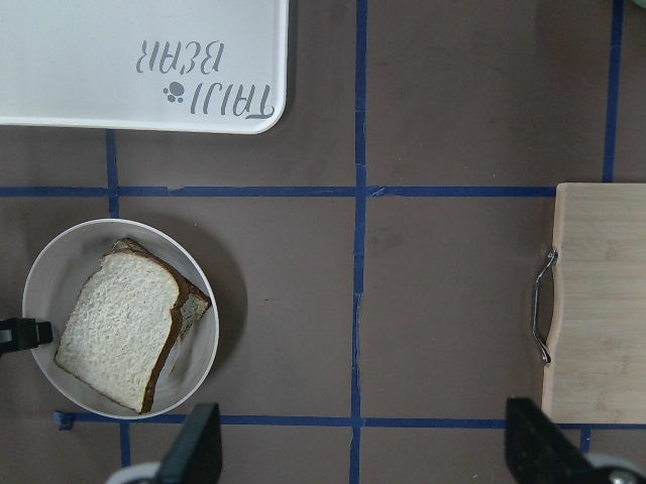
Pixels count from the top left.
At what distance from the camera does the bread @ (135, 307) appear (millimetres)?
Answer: 447
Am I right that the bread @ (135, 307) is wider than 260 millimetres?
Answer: no
